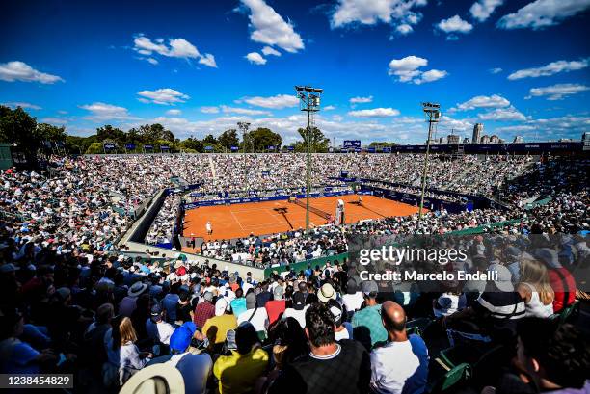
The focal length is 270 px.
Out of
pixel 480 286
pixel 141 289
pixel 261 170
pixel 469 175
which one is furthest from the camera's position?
pixel 261 170

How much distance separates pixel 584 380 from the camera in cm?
190

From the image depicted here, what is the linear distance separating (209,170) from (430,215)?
45724mm

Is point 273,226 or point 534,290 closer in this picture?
point 534,290

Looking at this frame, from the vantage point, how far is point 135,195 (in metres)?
34.8

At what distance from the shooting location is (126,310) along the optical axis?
19.8ft

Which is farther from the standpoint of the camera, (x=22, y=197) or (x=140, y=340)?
(x=22, y=197)

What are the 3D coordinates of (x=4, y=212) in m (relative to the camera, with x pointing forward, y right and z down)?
(17.89, -19.31, 1.02)

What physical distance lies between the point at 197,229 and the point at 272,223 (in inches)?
377

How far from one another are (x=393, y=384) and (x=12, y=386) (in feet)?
15.8

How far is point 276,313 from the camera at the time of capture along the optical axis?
6301mm

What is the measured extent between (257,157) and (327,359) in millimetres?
67368

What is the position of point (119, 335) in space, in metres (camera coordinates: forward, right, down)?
(4.20, -2.74, 2.16)

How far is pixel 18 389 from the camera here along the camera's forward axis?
3.54m

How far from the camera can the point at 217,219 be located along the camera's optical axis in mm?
37938

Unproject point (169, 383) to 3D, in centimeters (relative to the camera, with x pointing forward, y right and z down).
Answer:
(262, -123, 182)

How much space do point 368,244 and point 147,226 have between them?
22.0 metres

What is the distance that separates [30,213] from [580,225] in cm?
3485

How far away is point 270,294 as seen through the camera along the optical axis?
7523 millimetres

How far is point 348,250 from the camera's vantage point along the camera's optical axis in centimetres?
1709

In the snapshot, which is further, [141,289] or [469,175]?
[469,175]

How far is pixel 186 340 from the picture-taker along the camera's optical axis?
4352mm

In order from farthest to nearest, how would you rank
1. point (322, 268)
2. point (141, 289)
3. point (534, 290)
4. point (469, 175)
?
point (469, 175) → point (322, 268) → point (141, 289) → point (534, 290)
